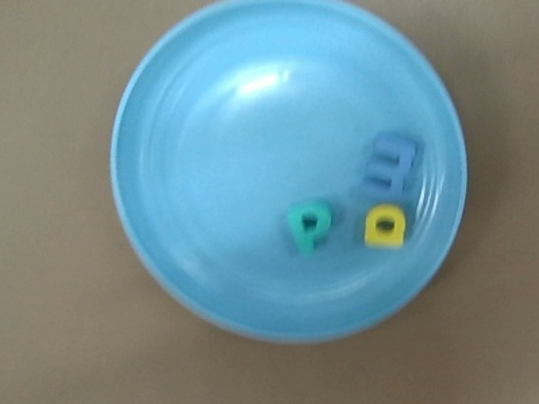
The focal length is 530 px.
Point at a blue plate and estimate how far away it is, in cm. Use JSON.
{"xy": [253, 114], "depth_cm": 29.6}
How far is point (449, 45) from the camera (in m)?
0.280
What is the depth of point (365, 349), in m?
0.362
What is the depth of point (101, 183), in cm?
31.8
